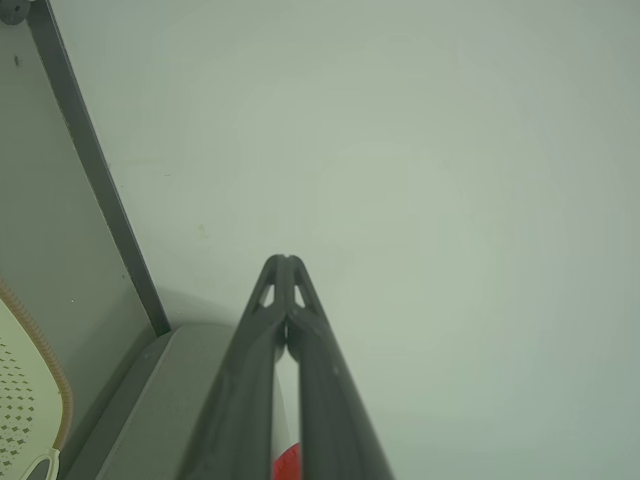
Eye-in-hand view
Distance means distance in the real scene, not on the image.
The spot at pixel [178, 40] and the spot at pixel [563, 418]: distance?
0.893 m.
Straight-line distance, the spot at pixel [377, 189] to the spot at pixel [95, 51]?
0.431 m.
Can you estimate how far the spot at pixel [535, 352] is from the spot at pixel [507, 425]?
0.197 m.
